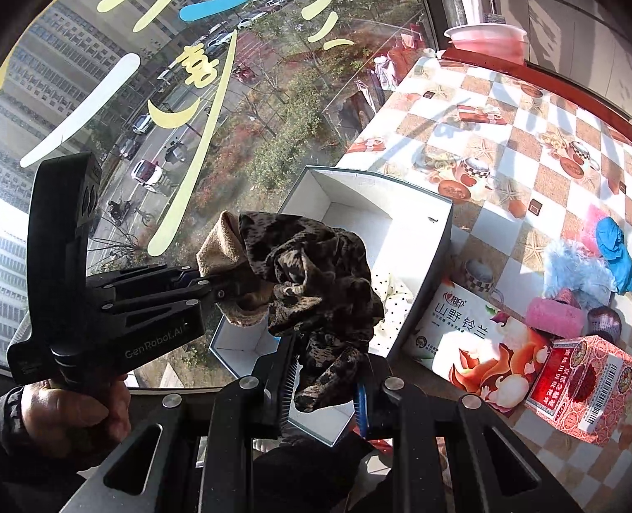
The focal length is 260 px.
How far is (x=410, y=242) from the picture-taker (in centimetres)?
33.8

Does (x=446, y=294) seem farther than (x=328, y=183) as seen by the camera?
No

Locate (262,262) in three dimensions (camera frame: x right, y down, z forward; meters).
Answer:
(-0.023, 0.003, 0.110)

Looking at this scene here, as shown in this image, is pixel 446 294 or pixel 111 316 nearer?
pixel 111 316

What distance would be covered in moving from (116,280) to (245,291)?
101 millimetres

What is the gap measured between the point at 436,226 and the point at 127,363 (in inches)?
14.33

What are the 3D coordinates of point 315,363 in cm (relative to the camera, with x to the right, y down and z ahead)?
(0.0, 4.2, 9.3)

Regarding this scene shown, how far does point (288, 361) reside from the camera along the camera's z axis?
91 mm

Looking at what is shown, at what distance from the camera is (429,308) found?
9.60 inches

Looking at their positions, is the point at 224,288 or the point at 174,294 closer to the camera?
the point at 174,294

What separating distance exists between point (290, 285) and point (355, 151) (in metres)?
0.402

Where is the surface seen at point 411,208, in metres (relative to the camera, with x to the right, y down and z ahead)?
(0.122, -0.062, 0.306)

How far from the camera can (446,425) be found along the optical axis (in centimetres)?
5.9

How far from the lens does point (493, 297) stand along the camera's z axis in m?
0.265

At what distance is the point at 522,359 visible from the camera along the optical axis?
0.577ft

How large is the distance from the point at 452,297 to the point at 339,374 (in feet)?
0.655

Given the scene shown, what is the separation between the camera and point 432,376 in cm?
26.8

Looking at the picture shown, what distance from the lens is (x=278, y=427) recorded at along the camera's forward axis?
6.2 centimetres

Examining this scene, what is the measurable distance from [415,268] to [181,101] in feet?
1.366

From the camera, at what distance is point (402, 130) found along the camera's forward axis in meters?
0.411

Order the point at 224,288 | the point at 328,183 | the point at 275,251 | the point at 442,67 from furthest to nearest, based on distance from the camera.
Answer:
1. the point at 442,67
2. the point at 328,183
3. the point at 224,288
4. the point at 275,251

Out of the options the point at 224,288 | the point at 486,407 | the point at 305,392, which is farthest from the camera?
the point at 224,288
